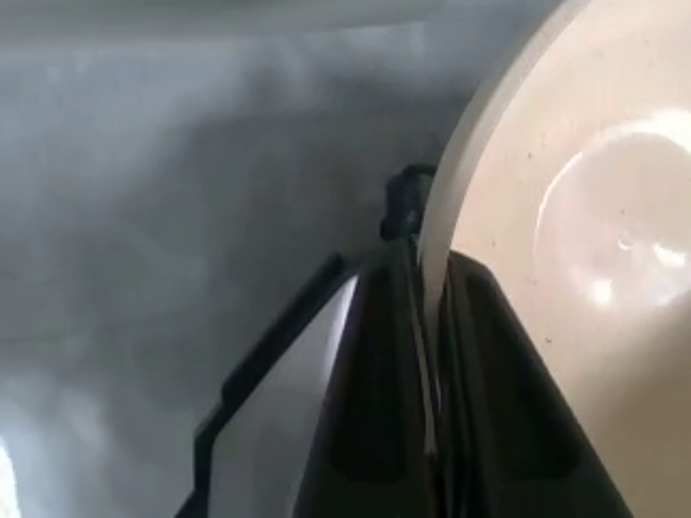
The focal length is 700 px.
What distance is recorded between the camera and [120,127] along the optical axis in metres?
0.621

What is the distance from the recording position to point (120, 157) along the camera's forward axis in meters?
0.625

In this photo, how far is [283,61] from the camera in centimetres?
62.6

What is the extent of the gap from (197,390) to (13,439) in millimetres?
177

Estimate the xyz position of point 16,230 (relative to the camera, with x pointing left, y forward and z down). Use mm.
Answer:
(289, 626, -25)

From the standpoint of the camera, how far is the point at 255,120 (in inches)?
24.89

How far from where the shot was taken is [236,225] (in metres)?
0.646

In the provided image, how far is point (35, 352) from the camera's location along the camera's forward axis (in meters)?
0.644

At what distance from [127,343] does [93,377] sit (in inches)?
1.82

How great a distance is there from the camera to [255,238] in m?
0.649

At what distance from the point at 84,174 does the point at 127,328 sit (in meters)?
0.143

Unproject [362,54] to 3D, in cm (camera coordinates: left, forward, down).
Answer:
(-1.6, 63.3, -18.1)

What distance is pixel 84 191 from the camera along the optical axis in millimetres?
627

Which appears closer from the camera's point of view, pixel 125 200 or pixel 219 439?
pixel 219 439

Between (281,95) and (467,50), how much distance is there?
0.174 m

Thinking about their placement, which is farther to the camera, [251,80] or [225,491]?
[251,80]

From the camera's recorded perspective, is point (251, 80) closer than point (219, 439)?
No

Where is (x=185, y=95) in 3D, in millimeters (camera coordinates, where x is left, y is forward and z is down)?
(139, 622, -142)

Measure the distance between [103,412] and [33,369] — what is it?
7.4 cm

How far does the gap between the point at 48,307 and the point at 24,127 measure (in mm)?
158

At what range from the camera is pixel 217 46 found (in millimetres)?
618
